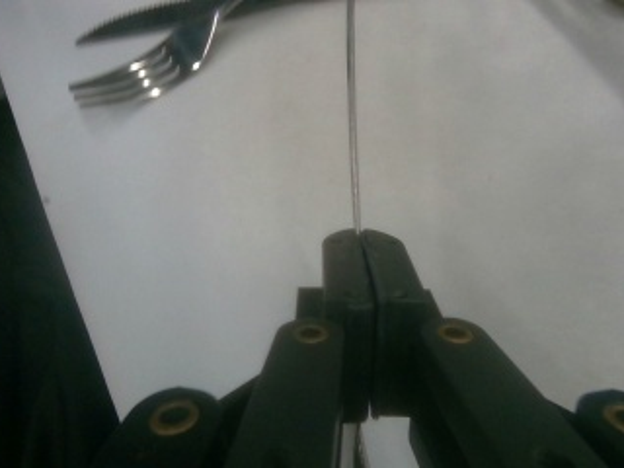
| depth reading for the spot at column 139, row 240 (inches) | 6.4 |
| sensor-to-spot at column 92, row 346 distance (inches) | 6.0 |
| more distant of the spot at column 6, row 350 / the spot at column 262, row 227 | spot at column 6, row 350 |
